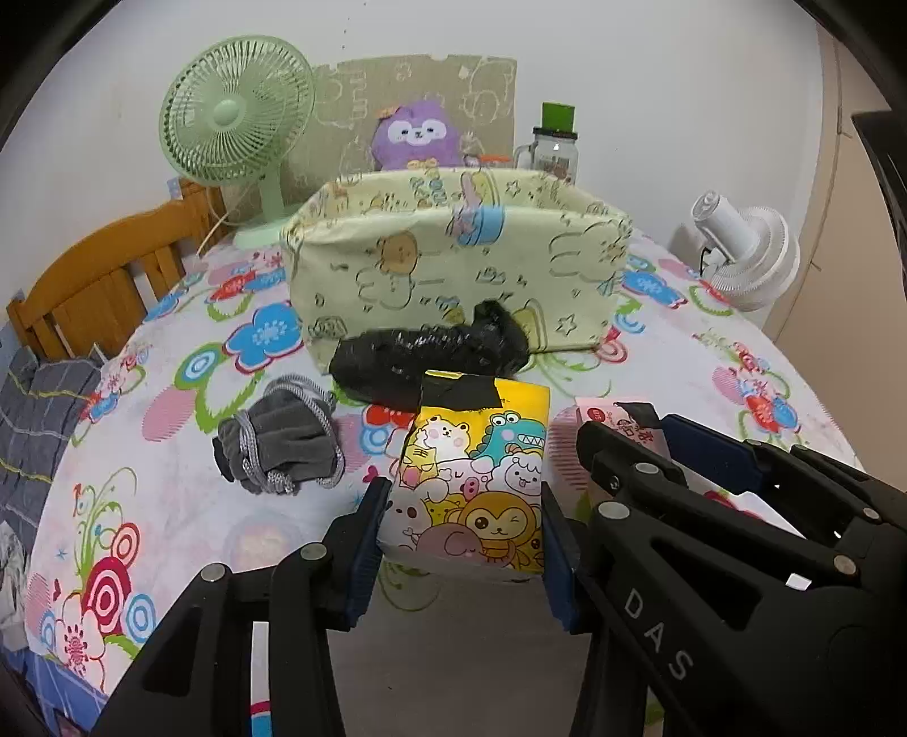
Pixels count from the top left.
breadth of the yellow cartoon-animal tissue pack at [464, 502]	5 cm
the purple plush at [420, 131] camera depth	43 cm
